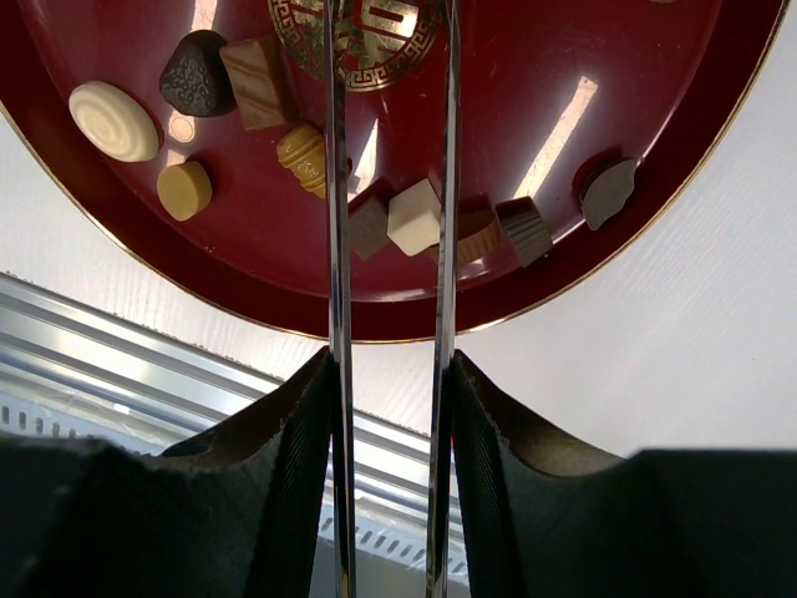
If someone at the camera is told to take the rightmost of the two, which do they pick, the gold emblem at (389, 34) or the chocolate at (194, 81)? The gold emblem
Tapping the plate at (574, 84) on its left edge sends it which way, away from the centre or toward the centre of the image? Away from the centre
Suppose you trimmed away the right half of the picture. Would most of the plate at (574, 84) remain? No
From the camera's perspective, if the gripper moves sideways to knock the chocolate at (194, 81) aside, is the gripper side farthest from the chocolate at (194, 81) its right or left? Right
